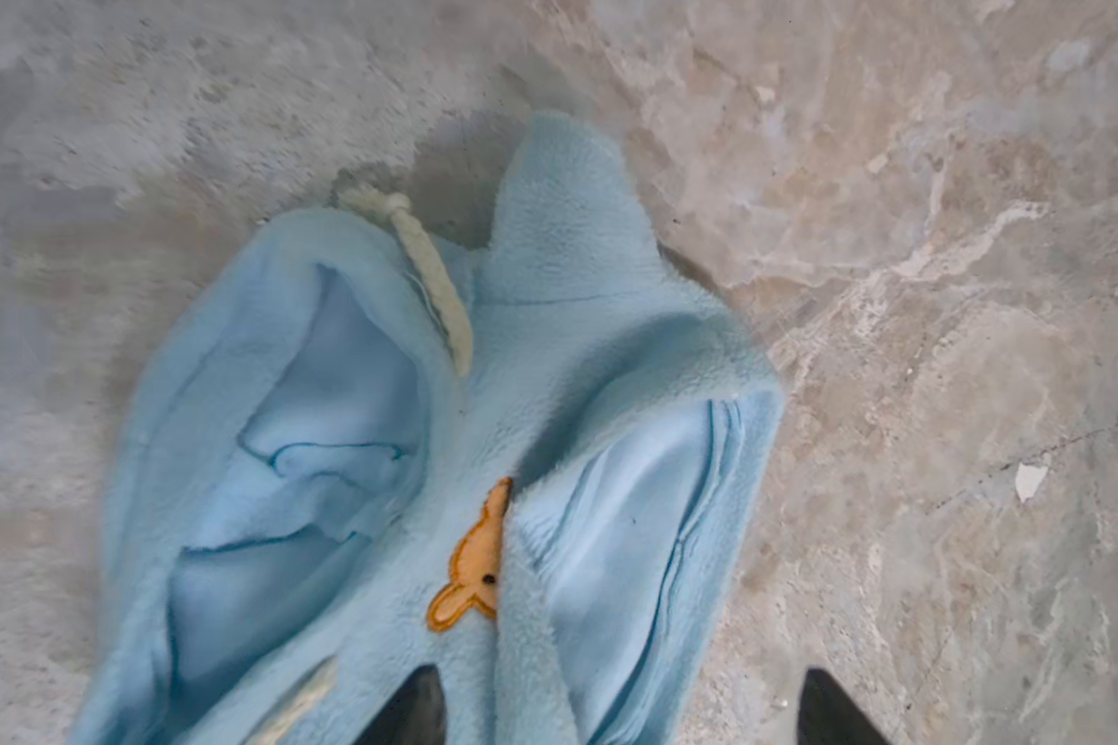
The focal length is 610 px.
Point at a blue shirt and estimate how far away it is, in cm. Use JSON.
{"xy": [564, 312], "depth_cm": 16.4}
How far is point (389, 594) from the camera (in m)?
0.15
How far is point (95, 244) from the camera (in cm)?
14.7
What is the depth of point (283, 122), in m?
0.16
